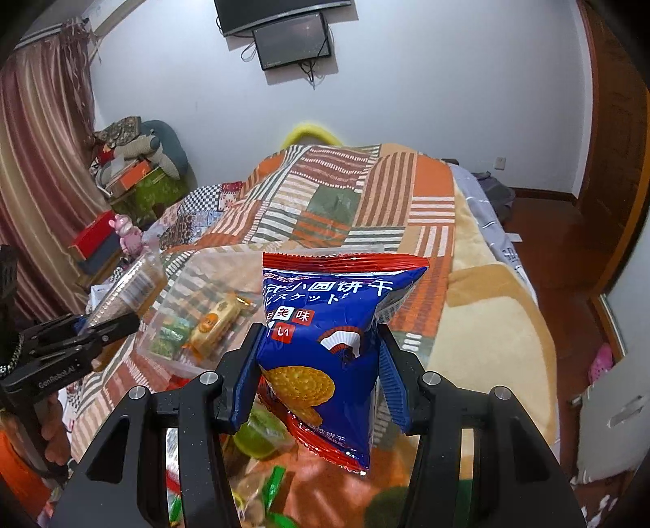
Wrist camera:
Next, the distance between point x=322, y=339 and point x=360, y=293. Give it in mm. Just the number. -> 26
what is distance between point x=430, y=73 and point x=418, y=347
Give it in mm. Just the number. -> 1487
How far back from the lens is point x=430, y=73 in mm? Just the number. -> 973
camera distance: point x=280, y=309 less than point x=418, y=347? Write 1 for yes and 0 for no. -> 1
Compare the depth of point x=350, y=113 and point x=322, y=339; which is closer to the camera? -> point x=322, y=339
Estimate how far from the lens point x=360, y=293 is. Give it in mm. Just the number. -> 104
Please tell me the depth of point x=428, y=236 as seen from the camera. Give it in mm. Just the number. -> 436
